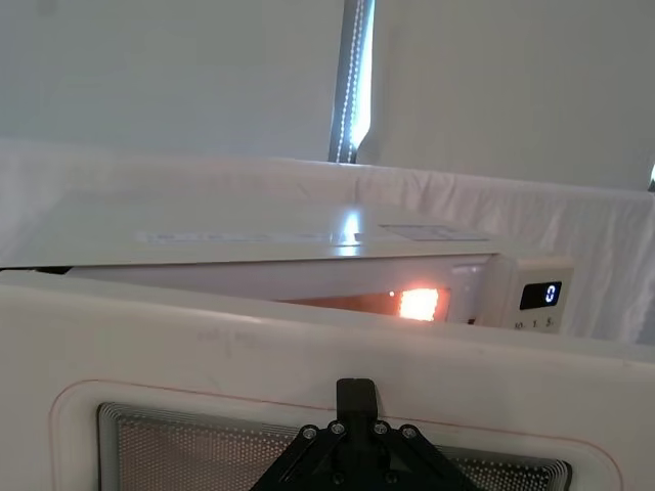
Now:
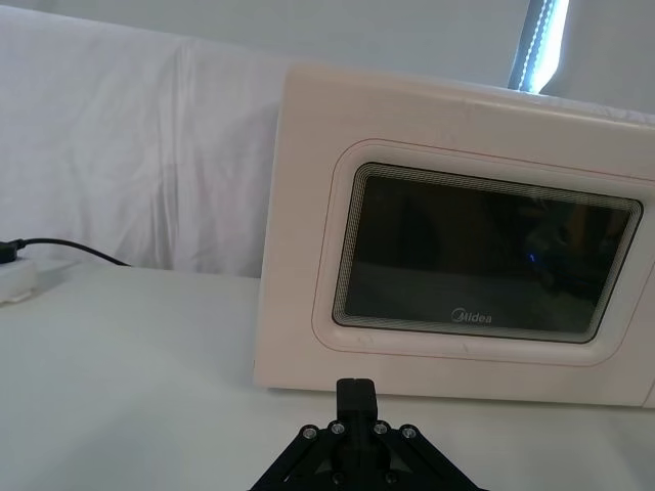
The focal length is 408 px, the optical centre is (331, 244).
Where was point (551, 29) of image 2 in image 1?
[360, 85]
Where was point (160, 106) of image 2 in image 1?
out of view
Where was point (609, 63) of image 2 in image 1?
[412, 120]
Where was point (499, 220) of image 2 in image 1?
hidden
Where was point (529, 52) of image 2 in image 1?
[344, 110]
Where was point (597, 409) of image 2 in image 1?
out of view
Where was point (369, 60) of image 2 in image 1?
[183, 124]
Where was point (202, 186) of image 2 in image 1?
out of view
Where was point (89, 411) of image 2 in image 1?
out of view
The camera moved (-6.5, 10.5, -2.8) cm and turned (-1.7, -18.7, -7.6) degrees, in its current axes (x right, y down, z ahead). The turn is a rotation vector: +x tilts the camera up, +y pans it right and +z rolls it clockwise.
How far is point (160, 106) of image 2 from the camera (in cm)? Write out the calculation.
Same point in image 1: out of view, so can't triangulate
Depth ~ 54.4 cm
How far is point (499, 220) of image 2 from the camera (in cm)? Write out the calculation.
Same point in image 1: hidden, so can't triangulate
Depth ~ 29.8 cm
